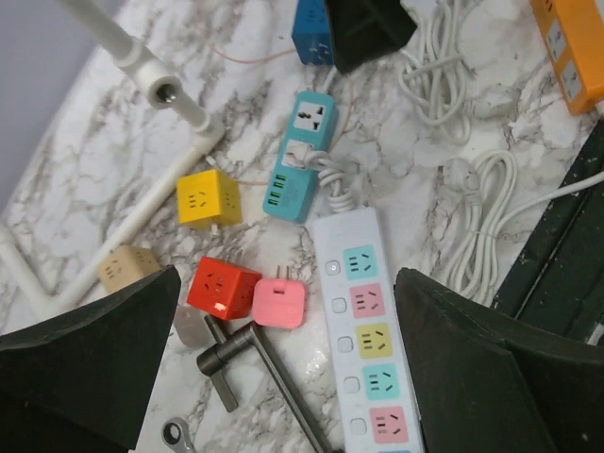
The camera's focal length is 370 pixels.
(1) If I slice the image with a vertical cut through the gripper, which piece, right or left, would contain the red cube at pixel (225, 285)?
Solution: left
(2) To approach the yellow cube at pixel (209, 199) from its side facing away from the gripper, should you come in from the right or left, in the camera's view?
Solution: left
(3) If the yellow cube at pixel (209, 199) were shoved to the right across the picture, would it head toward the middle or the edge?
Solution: the middle
